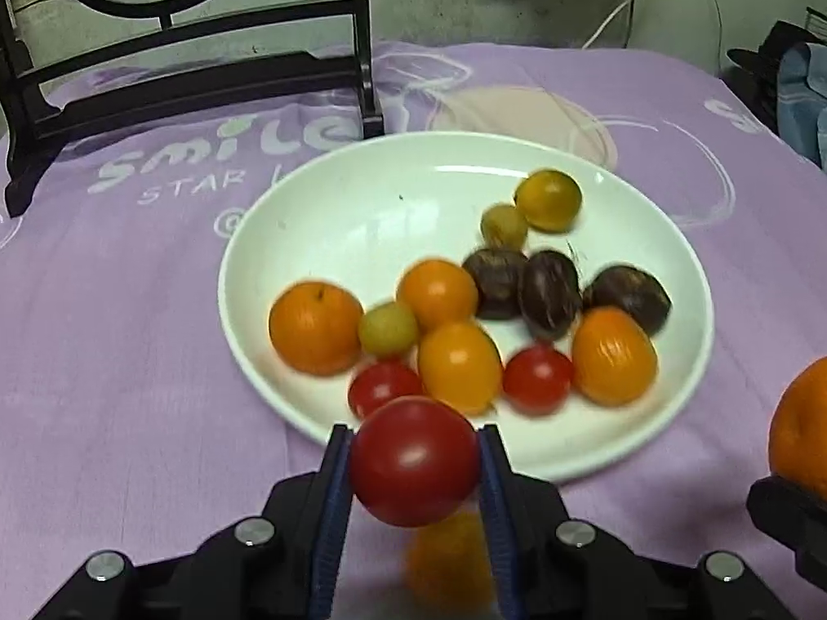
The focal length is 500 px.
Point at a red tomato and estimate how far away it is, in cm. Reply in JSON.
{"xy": [415, 462], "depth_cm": 10.1}
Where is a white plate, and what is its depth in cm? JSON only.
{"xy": [331, 201], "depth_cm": 31.3}
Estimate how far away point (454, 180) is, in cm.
33.3
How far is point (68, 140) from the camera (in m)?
0.389
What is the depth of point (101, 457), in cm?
19.8
